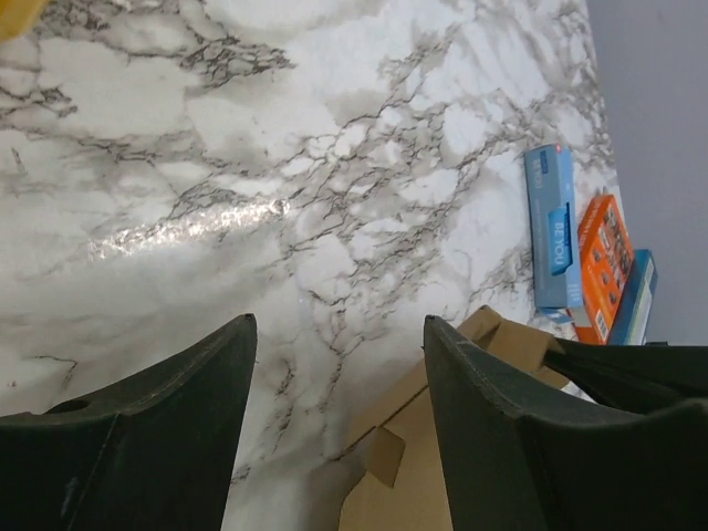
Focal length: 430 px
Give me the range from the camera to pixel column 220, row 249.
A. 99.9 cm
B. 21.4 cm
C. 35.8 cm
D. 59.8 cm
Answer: B. 21.4 cm
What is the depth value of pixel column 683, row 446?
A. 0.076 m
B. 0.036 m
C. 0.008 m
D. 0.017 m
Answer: B. 0.036 m
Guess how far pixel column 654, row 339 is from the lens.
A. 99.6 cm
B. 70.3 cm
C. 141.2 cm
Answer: B. 70.3 cm
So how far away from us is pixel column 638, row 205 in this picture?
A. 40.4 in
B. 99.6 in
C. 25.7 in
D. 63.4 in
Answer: C. 25.7 in
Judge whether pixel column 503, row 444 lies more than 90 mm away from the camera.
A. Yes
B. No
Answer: B. No
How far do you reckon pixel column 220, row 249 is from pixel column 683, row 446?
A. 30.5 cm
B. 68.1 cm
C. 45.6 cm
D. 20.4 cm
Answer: D. 20.4 cm
